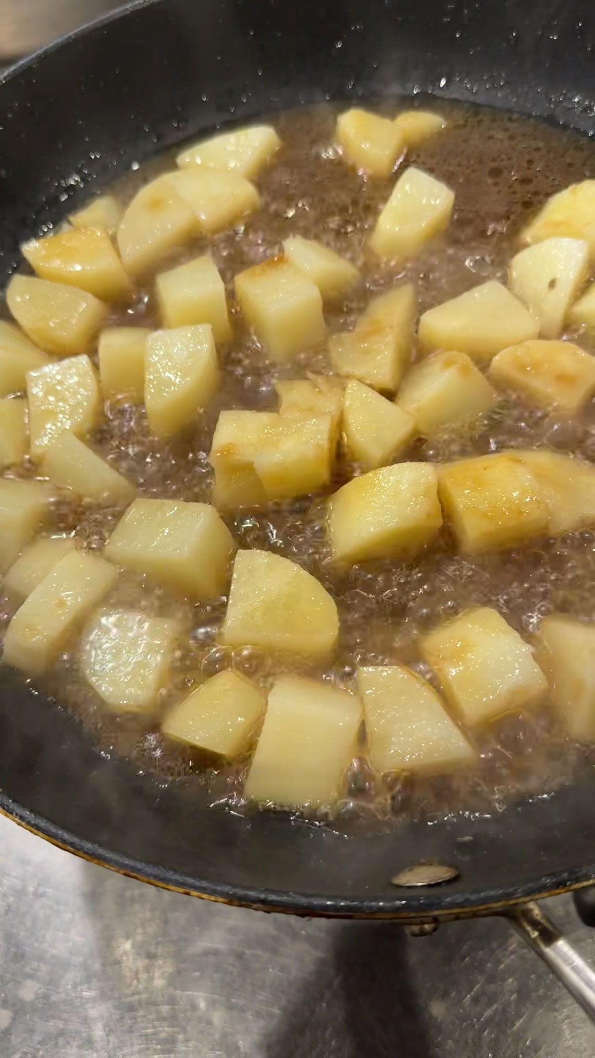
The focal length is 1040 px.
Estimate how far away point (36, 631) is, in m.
0.282
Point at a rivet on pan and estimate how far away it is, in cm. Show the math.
Pixel: (425, 875)
Edge pixels: (391, 878), (459, 872)
Size in pixels = sqrt((459 - 391)^2 + (878 - 872)^2) = 68 px
Real size: about 1.6 cm
Distance = focal length * real size / size in pixels = 1040 * 1.6 / 68 = 24.5 cm
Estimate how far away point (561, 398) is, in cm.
31.3
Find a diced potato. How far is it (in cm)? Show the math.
Pixel: (304, 745)
Edge pixels: (281, 807), (327, 684)
Size in pixels = sqrt((327 - 281)^2 + (807 - 684)^2) = 131 px
Real size: about 3.3 cm
Distance = focal length * real size / size in pixels = 1040 * 3.3 / 131 = 26.2 cm
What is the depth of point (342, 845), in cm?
25.6
